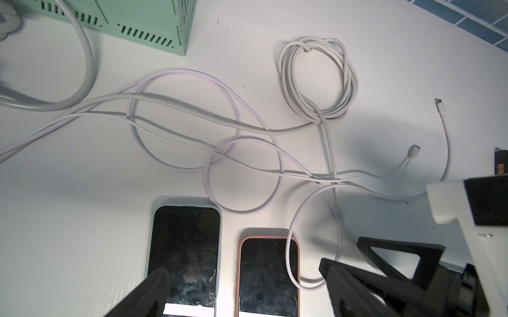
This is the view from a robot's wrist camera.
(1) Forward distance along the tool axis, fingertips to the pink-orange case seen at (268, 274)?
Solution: Along where the gripper points, the separation between its tips and the pink-orange case seen at (268, 274) is 6.5 cm.
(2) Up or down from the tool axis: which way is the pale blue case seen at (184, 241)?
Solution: To aim directly at the pale blue case seen at (184, 241), the end effector must shift, in its own frame, down.
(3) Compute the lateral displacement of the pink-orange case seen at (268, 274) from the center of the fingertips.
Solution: Lining my fingers up with the pink-orange case seen at (268, 274) takes a sideways move of 2.1 cm to the right.
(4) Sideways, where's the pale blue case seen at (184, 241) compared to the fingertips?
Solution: Measured sideways from the fingers, the position of the pale blue case seen at (184, 241) is 6.9 cm to the left.
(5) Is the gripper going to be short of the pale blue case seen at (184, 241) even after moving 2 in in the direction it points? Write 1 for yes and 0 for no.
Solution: 1
